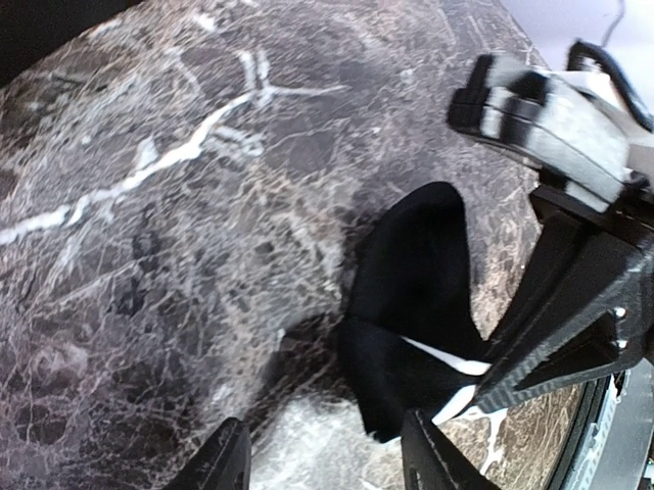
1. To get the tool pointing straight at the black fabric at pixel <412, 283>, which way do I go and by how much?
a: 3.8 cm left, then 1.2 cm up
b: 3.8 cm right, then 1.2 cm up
b
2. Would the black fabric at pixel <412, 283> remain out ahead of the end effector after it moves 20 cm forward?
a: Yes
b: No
b
